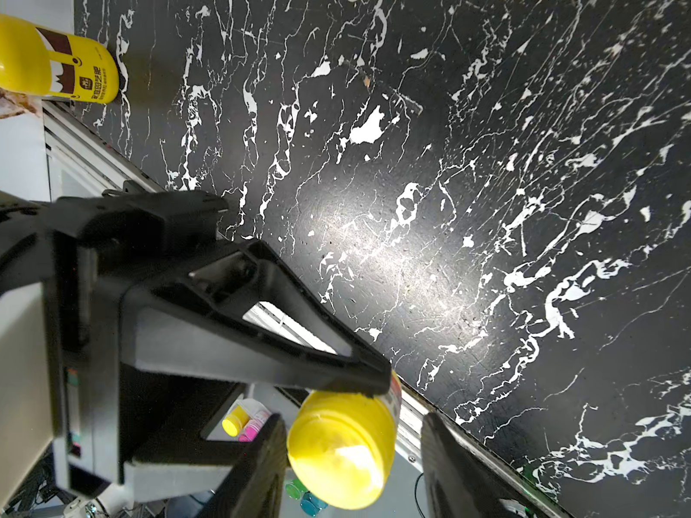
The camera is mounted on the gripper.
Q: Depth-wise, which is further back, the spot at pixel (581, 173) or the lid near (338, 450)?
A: the spot at pixel (581, 173)
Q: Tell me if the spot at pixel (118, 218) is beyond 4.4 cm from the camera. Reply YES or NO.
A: YES
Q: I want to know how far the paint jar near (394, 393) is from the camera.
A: 10.4 cm
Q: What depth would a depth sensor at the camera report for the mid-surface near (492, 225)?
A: 27.3 cm
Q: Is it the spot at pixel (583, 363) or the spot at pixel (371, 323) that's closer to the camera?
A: the spot at pixel (583, 363)
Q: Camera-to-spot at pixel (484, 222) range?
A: 27.5 cm
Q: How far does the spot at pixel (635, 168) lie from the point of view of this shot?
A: 21.9 cm
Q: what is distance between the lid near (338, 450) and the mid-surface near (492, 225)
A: 24.9 cm
